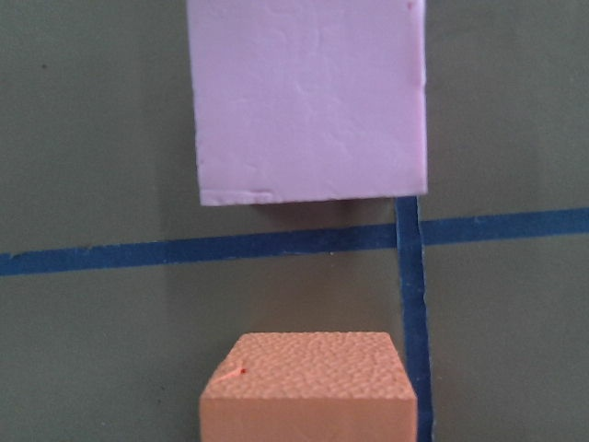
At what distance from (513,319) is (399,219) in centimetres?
5.9

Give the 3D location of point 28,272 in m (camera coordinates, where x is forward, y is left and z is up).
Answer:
(0.185, 0.115, -0.021)

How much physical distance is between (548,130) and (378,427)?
0.13 metres

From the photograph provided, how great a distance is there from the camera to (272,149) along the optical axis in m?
0.12

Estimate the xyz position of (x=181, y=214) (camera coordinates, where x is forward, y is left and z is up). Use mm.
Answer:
(178, 47, 4)

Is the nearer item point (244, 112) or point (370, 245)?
point (244, 112)

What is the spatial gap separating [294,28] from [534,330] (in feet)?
0.47

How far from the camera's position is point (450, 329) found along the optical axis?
17.1cm

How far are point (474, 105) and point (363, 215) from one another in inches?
2.36

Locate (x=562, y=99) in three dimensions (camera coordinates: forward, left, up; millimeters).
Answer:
(163, -103, 47)

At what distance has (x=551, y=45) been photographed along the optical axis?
16.2 centimetres

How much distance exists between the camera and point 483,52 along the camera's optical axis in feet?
0.54

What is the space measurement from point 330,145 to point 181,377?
0.406 feet

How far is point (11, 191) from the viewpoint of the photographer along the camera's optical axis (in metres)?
0.18

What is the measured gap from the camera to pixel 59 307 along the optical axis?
184 millimetres

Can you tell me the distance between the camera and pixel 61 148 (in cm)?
18.1

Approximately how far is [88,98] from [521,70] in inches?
6.85

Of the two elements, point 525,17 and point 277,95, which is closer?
point 277,95

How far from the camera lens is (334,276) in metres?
0.17

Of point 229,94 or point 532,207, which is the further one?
point 532,207

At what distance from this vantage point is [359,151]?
11.3 centimetres
